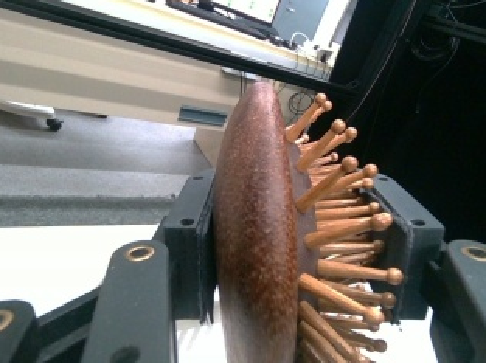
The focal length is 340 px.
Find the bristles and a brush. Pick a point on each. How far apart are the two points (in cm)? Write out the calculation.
Bristles: pixel (347, 200), depth ≈ 10.0 cm
Brush: pixel (256, 224), depth ≈ 7.1 cm
Gap in the image plane ≈ 2.7 cm
Depth gap = 10.0 - 7.1 = 2.9 cm
Straight-line distance = √(gap in the image plane² + depth gap²) = √(2.7² + 2.9²) = 4.0 cm
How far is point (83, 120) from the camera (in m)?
1.80
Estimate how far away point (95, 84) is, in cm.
117.9
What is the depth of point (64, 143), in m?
1.56
